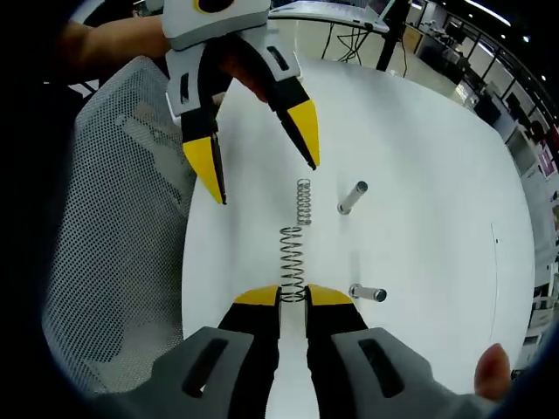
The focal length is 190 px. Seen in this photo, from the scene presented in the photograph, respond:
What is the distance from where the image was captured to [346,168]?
23.5 cm

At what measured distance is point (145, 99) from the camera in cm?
15.2

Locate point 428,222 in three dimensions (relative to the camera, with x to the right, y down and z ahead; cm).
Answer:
(20.4, 2.1, 21.0)

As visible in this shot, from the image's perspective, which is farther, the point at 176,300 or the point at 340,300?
the point at 176,300

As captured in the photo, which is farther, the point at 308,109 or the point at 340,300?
the point at 308,109

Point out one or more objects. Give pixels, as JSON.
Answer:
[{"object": "long spring", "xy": [293, 262]}, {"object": "mesh chair", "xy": [122, 200]}]

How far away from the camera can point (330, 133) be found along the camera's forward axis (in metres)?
0.258

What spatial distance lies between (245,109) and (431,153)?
346mm

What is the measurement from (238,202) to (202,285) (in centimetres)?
10.6

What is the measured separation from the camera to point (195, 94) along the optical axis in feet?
0.317

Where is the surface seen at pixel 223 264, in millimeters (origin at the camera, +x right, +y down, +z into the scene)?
(-69, 61, 187)

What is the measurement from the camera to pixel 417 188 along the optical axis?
0.229 m

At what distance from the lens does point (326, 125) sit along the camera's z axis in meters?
0.264

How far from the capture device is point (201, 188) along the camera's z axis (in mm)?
221

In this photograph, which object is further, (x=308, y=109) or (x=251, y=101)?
(x=251, y=101)

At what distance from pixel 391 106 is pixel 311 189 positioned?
27.9 cm

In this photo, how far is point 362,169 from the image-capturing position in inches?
9.28

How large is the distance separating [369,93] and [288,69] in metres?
0.303
